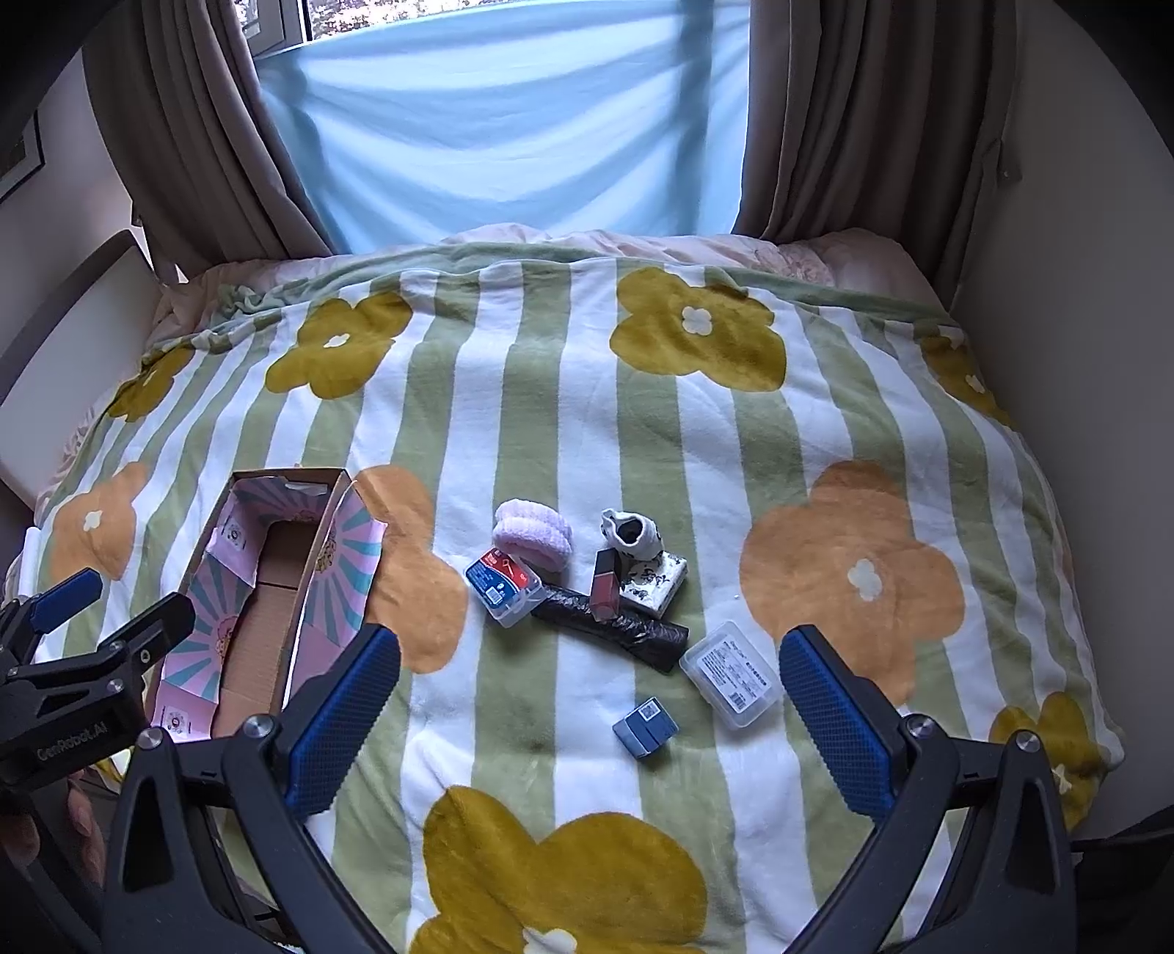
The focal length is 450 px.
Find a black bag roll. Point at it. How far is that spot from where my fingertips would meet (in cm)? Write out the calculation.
Where the fingertips would meet: at (591, 622), depth ≈ 12.9 cm
Black bag roll: at (658, 643), depth ≈ 38.2 cm
Ahead = object depth - fingertip depth = 38.2 - 12.9 = 25.3 cm
Right of the fingertips ≈ 6.2 cm
Down from the fingertips ≈ 9.2 cm
Total distance = sqrt(ahead^2 + right^2 + down^2) = sqrt(25.3^2 + 6.2^2 + 9.2^2) = 27.6 cm
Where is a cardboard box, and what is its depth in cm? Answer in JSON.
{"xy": [283, 564], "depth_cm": 43.3}
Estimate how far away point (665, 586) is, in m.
0.408
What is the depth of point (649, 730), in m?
0.327
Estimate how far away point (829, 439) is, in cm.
46.2
